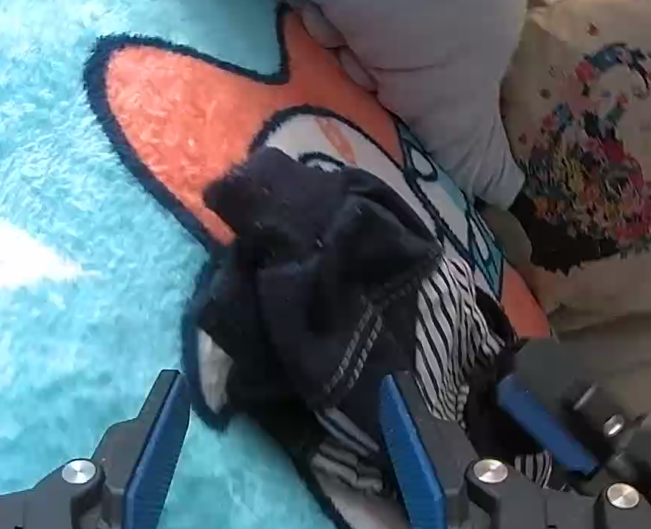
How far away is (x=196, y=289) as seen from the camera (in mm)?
156

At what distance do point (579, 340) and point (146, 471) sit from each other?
63.9 cm

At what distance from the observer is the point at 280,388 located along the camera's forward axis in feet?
0.491

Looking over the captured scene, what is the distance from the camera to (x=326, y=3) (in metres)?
0.297

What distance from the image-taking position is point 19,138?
0.119 metres

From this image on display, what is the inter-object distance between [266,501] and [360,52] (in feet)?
1.006

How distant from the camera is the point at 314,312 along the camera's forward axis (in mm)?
147

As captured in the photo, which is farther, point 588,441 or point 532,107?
point 532,107

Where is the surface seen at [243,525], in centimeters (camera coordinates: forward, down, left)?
(13.2, 8.5, 2.5)

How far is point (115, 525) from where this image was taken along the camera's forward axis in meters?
0.065

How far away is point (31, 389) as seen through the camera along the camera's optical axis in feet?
0.329

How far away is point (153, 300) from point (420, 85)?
271 millimetres

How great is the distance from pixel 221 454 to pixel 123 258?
0.070 metres

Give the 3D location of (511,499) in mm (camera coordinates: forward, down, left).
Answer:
(70, 41, -34)

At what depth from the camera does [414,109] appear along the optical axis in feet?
1.158

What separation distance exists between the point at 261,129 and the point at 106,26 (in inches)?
3.63

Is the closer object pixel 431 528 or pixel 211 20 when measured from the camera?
pixel 431 528

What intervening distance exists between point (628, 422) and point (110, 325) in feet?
0.533

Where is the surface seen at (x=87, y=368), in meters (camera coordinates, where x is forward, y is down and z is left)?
(0.115, 0.029, 0.066)

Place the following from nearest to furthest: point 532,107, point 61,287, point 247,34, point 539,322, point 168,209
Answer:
point 61,287 < point 168,209 < point 247,34 < point 532,107 < point 539,322

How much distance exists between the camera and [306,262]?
0.145 m

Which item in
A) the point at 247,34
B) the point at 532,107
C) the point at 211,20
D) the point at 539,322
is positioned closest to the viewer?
the point at 211,20

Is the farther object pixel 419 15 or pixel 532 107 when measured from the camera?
pixel 532 107
